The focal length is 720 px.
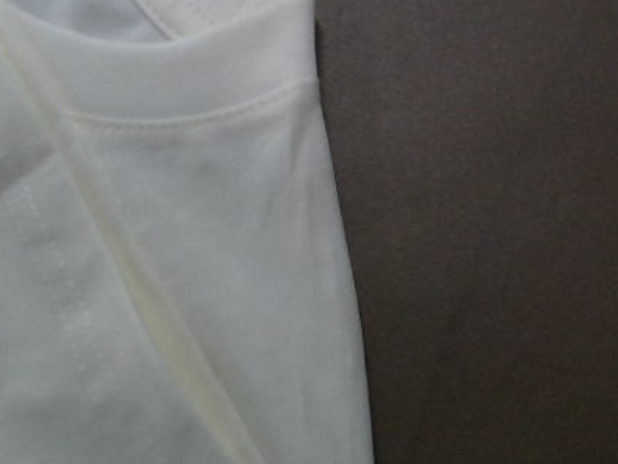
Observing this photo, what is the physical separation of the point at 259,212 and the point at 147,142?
0.109 ft

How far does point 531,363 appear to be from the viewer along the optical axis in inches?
6.27

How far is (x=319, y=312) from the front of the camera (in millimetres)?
165

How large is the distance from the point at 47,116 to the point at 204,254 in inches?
2.11

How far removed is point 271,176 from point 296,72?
26 millimetres

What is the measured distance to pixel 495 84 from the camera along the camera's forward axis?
0.168 metres

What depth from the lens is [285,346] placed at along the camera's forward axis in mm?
165

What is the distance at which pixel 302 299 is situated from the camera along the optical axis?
0.545ft

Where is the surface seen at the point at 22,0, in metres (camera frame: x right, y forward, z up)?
(-0.072, 0.179, 0.058)

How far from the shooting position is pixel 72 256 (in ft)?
0.567

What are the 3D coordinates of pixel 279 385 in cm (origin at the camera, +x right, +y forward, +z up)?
(-0.7, 16.4, -3.5)

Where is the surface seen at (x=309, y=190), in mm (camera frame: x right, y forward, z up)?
(0, 169, 10)

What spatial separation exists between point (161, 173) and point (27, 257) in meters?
0.039

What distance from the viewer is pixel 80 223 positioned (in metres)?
0.174

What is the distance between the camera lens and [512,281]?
0.162 m

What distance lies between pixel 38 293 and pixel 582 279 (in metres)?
0.126

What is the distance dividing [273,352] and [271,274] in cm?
1.8

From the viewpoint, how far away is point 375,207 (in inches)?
6.58
